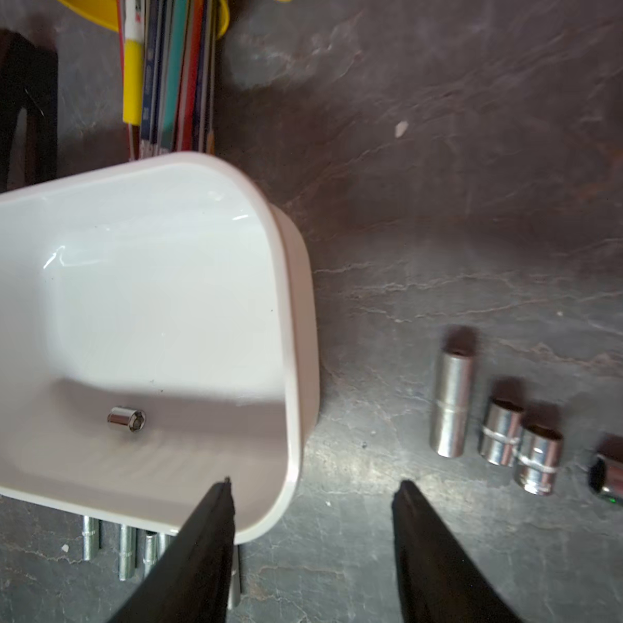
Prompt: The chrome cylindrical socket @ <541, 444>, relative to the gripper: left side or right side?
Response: right

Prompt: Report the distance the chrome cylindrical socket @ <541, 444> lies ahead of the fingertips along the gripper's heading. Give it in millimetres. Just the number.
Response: 53

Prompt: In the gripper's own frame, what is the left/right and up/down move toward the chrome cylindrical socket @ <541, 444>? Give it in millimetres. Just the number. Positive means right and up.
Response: [103, -33]

